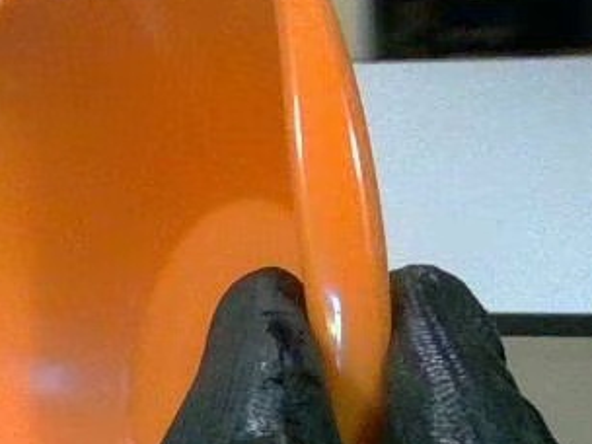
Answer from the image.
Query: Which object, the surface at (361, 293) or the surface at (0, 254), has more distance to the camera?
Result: The surface at (0, 254) is deeper.
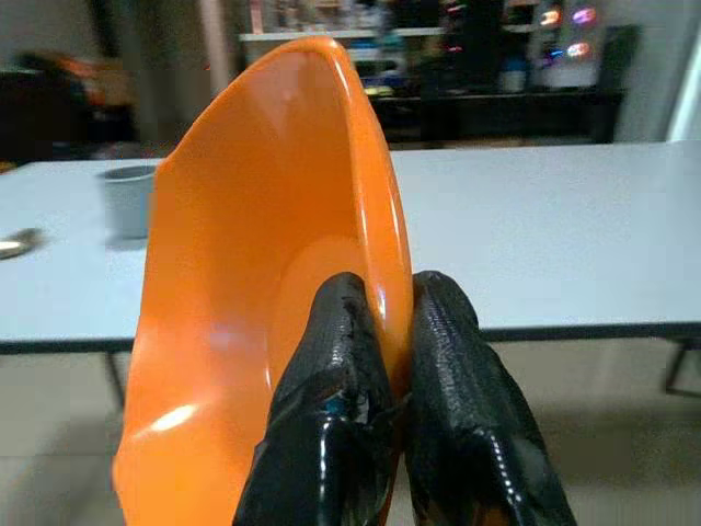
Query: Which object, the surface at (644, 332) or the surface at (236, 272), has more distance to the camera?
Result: The surface at (644, 332) is deeper.
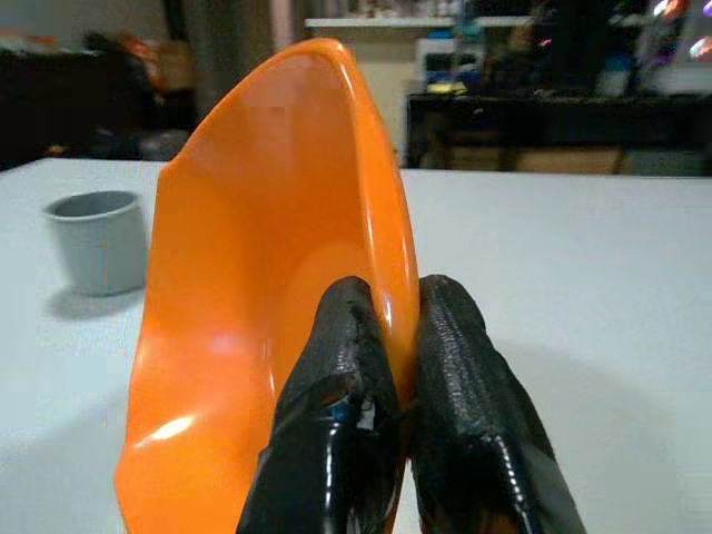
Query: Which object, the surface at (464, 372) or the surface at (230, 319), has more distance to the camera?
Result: The surface at (230, 319) is deeper.
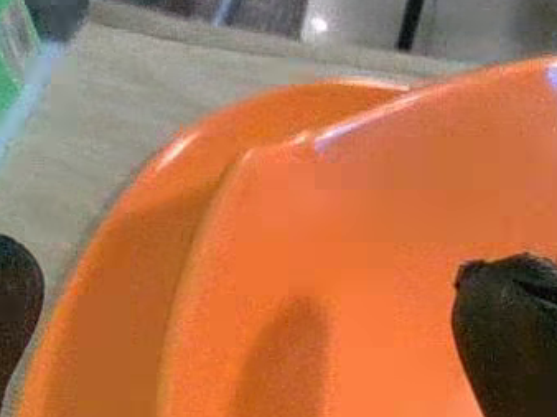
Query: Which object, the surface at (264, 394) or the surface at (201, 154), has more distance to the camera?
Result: The surface at (201, 154) is deeper.
